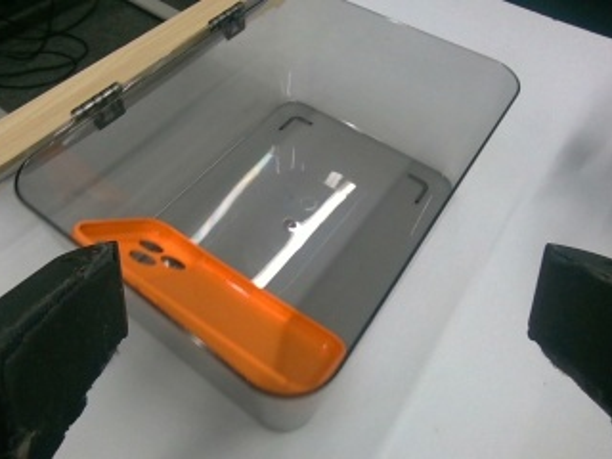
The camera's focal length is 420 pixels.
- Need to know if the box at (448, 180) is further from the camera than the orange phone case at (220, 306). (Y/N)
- Y
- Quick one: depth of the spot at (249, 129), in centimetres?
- The z-distance from the camera to the spot at (249, 129) is 34.3 centimetres.
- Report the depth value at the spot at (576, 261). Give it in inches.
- From where the picture was taken, the spot at (576, 261) is about 3.1 inches away.
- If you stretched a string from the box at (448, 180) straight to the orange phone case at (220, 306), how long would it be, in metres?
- The straight-line distance between the box at (448, 180) and the orange phone case at (220, 306) is 0.199 metres.
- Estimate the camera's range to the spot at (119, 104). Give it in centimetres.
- Along the camera's viewing axis, the spot at (119, 104) is 22.2 centimetres out.
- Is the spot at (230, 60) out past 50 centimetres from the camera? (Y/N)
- N
